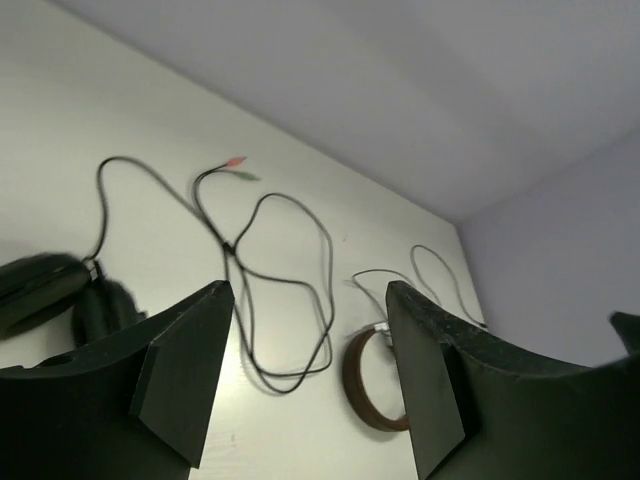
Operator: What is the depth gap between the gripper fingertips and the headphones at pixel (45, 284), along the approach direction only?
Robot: roughly 8 cm
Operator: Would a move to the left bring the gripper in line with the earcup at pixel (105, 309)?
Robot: yep
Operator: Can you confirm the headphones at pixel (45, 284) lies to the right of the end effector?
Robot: nope
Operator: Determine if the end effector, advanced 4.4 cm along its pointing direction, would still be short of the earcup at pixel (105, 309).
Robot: yep
